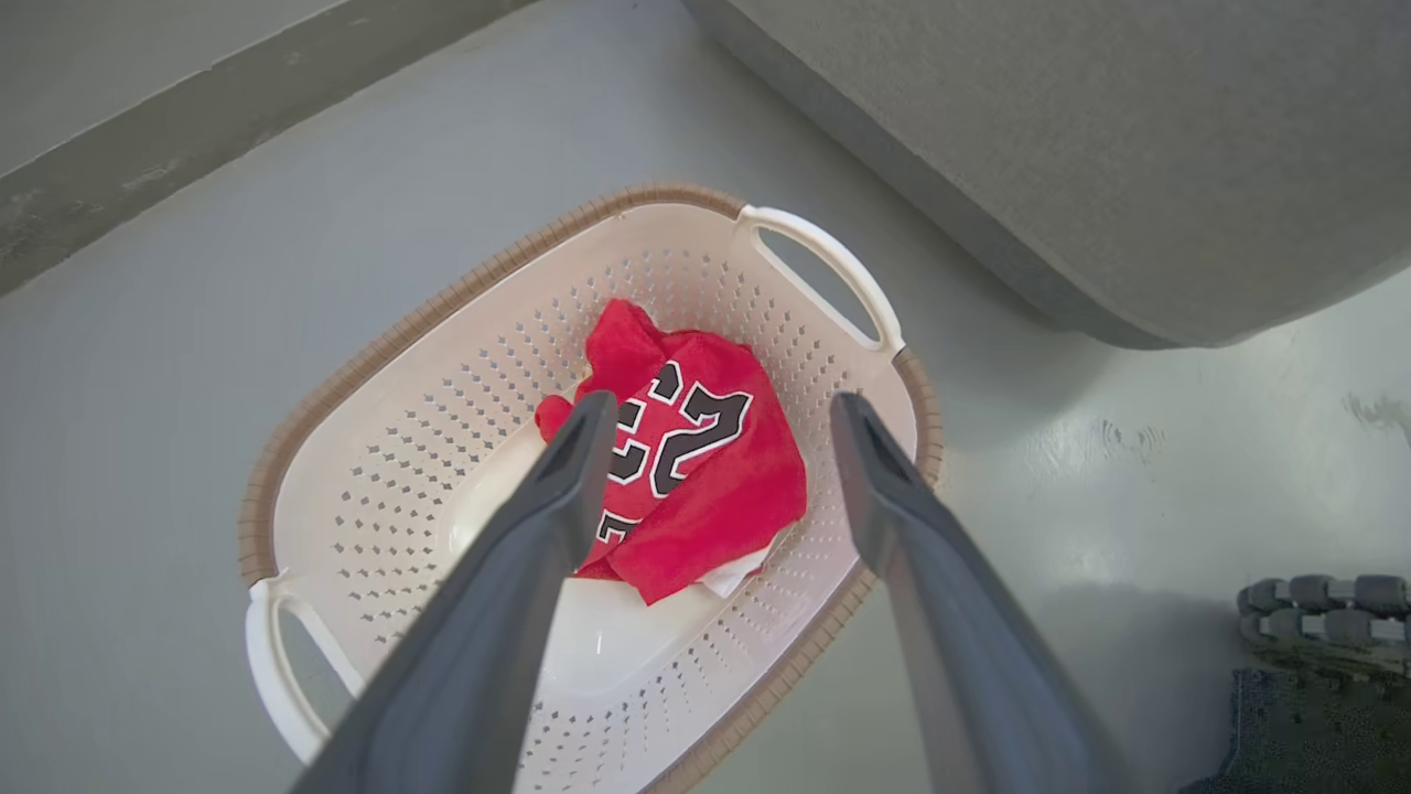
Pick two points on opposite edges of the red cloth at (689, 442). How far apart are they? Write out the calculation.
Physical span ≈ 14.2 cm
Opposite edges: (689, 330), (691, 582)
Apparent span = sqrt((691 - 689)^2 + (582 - 330)^2) = 252 px
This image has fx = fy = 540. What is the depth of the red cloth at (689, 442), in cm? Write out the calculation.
Distance = focal length * physical span / apparent span = 540 * 14.2 / 252 = 30.4 cm
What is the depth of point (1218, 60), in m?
0.214
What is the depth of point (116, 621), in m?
0.305
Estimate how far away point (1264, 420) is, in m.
0.447
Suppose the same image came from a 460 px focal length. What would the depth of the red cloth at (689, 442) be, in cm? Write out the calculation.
Distance = focal length * physical span / apparent span = 460 * 14.2 / 252 = 25.9 cm
